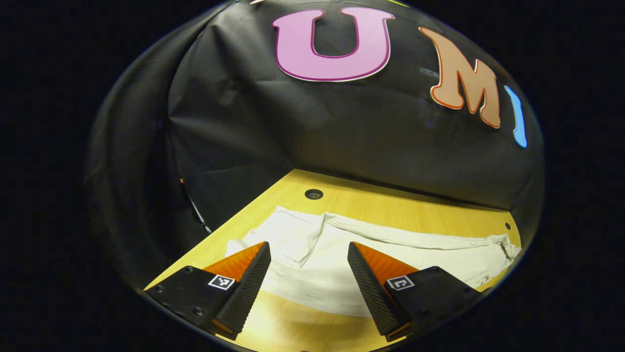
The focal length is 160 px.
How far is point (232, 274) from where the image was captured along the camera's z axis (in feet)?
0.24

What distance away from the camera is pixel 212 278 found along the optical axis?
6.0cm

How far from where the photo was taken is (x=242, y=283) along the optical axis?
0.07 metres
